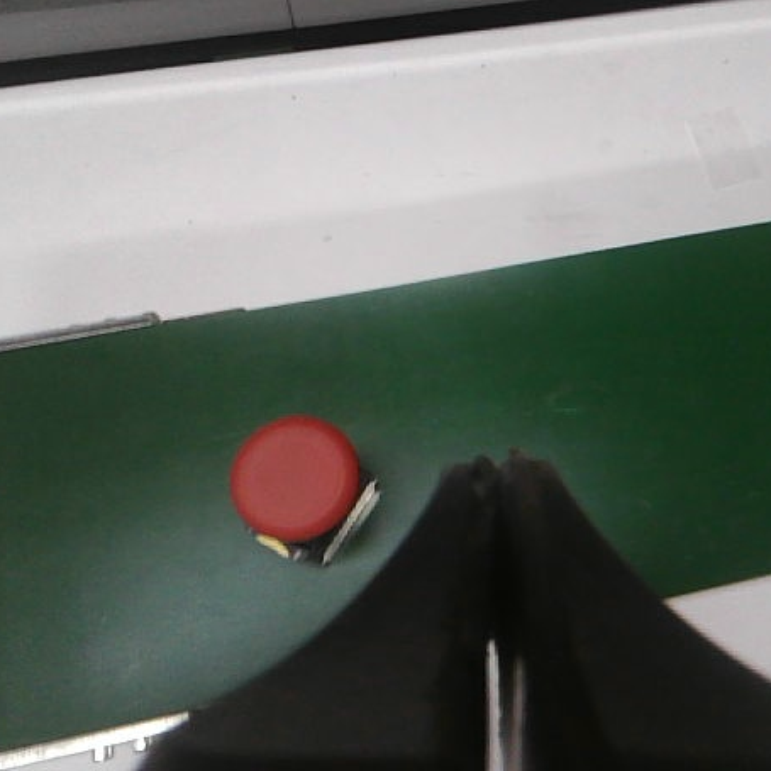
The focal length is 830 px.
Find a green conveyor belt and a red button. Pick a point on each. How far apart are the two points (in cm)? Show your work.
Green conveyor belt: at (707, 382), depth ≈ 35.2 cm
Red button: at (297, 466), depth ≈ 27.1 cm
Difference in the image plane ≈ 15.5 cm
Depth difference = 35.2 - 27.1 = 8.1 cm
Total distance = √(difference in the image plane² + depth difference²) = √(15.5² + 8.1²) = 17.5 cm
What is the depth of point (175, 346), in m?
0.338
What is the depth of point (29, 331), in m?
0.403
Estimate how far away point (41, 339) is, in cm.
33.2
